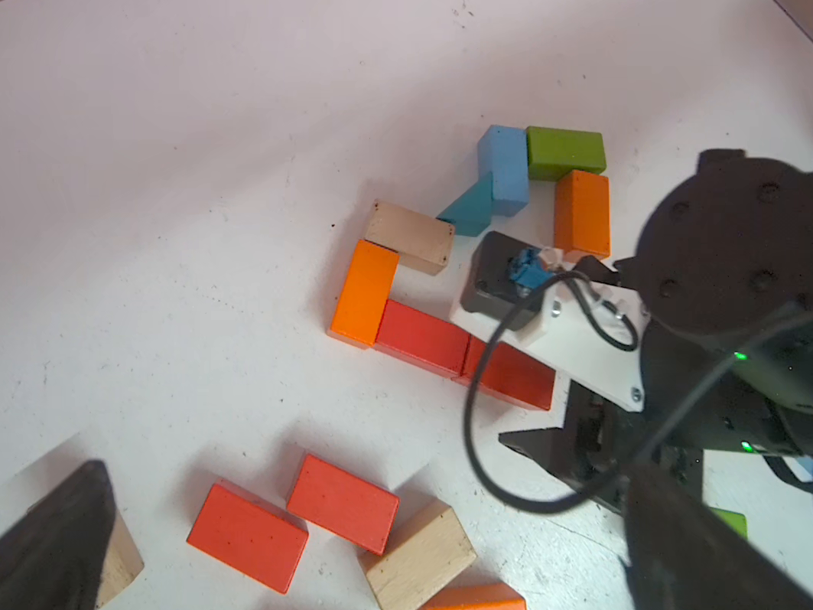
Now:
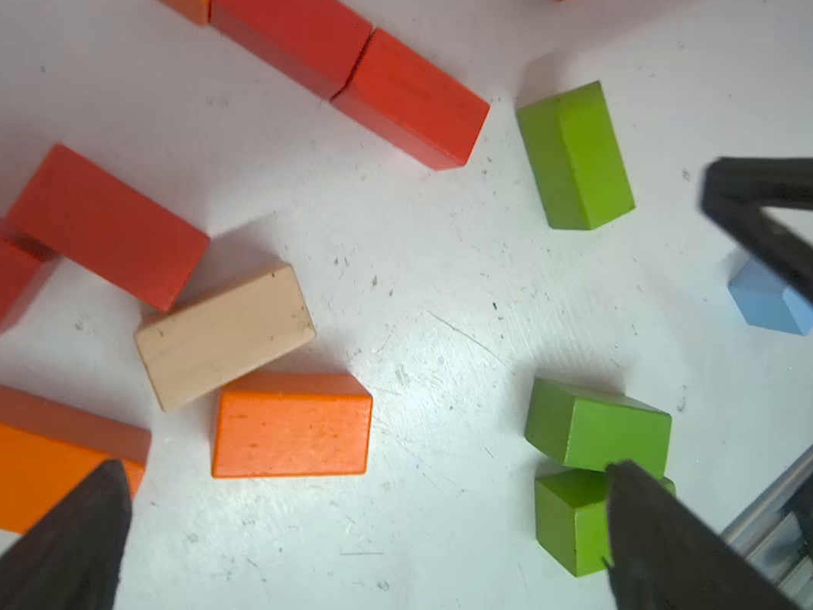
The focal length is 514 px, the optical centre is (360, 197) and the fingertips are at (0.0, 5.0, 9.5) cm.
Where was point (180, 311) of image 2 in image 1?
[390, 552]
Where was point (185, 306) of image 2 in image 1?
[392, 548]
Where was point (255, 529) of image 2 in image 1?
out of view
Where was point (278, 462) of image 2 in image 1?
out of view
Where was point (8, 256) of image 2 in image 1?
[292, 532]
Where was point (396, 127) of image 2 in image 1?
[497, 391]
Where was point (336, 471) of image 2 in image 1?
out of view
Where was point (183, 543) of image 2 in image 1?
out of view
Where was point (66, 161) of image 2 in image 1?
[311, 463]
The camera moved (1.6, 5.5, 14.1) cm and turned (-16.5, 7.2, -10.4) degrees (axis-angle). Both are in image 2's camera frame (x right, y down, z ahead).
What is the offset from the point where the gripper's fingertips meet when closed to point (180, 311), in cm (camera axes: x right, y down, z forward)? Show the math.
In image 1: (390, 552)
Lens distortion: small
Without the rotation = (390, 552) rotated by (16.5, -7.2, 10.4) degrees = (282, 362)
Disparity in x = 282 - 180 = 102 px
Pixels from centre = 282 - 360 = -78 px
Depth = (focal length * move right - pixels from centre * move ahead) / disparity = (514 * 1.6 - (-78) * 14.1) / 102 = (822.4 - (-1099.8)) / 102 = 1922.2 / 102 = 18.8 cm
Right of the camera ≈ -6.6 cm
Down from the camera ≈ 3.9 cm
Offset = (right, down, depth) - fingertips = (-6.6, 3.9, 18.8) - (0.0, 5.0, 9.5) = (-6.6, -1.1, 9.3) cm
Between the fingers? no
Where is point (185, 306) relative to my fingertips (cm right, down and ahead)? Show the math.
In image 1: (392, 548)
Lens distortion: small
Without the rotation = (392, 548) rotated by (16.5, -7.2, 10.4) degrees = (284, 359)
Disparity in x = 284 - 185 = 99 px
Pixels from centre = 284 - 360 = -76 px
Depth = (focal length * move right - pixels from centre * move ahead) / disparity = (514 * 1.6 - (-76) * 14.1) / 99 = (822.4 - (-1071.6)) / 99 = 1894 / 99 = 19.1 cm
Right of the camera ≈ -6.5 cm
Down from the camera ≈ 3.8 cm
Offset = (right, down, depth) - fingertips = (-6.5, 3.8, 19.1) - (0.0, 5.0, 9.5) = (-6.5, -1.2, 9.6) cm
Between the fingers? no
